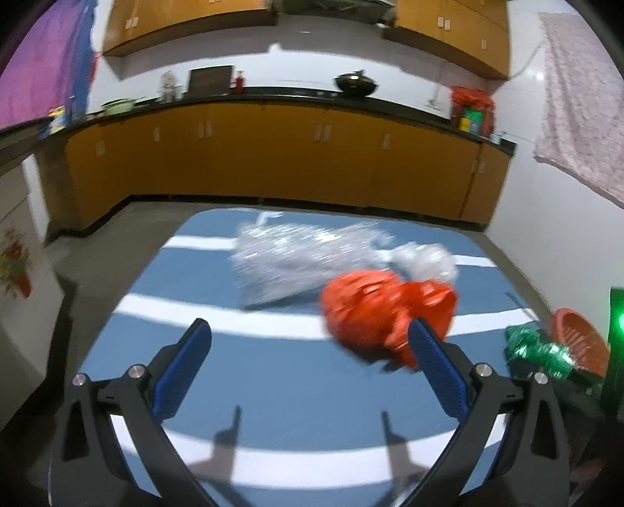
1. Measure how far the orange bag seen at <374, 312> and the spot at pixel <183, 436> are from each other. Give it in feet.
A straight line from the orange bag seen at <374, 312> to the spot at pixel <183, 436> would be 0.6 ft long.
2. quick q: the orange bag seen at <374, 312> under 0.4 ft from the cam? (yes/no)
No
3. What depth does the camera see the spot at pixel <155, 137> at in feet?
The spot at pixel <155, 137> has a depth from the camera of 4.2 ft.
